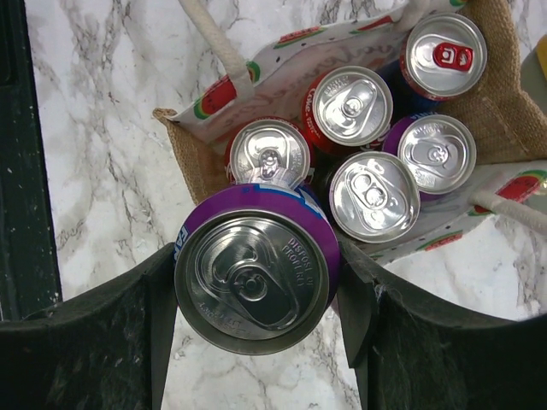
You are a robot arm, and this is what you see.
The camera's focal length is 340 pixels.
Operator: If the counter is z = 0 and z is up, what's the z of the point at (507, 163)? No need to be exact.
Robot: 12 cm
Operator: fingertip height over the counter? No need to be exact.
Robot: 20 cm
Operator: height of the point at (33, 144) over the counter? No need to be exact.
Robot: 0 cm
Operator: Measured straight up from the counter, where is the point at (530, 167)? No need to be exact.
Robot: 14 cm
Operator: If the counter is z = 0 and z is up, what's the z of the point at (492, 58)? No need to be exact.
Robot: 14 cm
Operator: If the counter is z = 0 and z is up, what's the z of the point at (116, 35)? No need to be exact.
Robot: 0 cm
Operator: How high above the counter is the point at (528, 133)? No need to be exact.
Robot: 14 cm
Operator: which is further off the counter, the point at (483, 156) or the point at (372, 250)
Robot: the point at (372, 250)
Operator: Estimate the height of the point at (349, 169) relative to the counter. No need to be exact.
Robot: 15 cm
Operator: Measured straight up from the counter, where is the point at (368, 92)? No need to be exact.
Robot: 12 cm
